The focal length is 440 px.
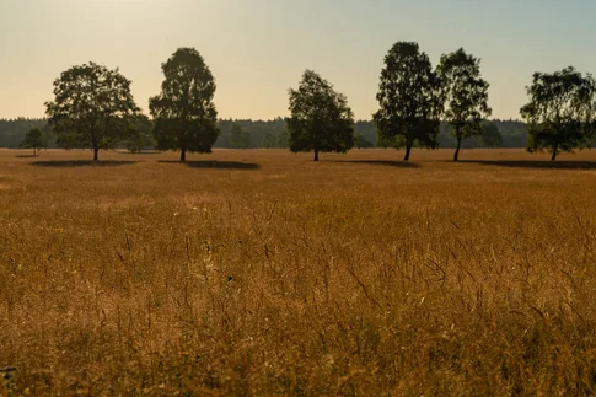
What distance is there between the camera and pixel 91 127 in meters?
61.6

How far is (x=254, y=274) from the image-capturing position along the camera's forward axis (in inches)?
222

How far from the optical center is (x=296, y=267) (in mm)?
5766

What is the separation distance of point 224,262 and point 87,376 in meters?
3.29

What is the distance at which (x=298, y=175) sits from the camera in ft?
106

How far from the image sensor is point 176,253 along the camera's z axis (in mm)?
7175

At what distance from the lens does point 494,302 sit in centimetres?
429

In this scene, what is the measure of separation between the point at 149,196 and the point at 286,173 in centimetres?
1734

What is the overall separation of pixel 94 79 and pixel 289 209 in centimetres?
5849

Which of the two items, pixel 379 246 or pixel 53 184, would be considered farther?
pixel 53 184

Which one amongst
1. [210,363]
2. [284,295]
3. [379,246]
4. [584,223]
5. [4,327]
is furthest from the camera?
[584,223]

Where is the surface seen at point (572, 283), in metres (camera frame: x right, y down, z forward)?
(2.99, 0.93, 4.69)

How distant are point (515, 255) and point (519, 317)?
2712 mm

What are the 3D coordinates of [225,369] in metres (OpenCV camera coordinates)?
(-0.51, 1.21, 3.13)

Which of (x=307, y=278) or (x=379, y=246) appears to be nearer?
(x=307, y=278)

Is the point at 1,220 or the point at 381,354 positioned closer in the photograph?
the point at 381,354

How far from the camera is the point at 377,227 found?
9.31 meters

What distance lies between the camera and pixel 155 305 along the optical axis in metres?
4.63

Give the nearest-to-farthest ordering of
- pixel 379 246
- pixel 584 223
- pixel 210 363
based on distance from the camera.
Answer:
1. pixel 210 363
2. pixel 379 246
3. pixel 584 223

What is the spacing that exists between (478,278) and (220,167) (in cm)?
4097

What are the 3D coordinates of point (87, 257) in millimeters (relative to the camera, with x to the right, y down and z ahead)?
(-3259, 921, 6993)

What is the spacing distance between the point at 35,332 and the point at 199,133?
2158 inches

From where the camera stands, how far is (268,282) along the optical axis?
5233mm
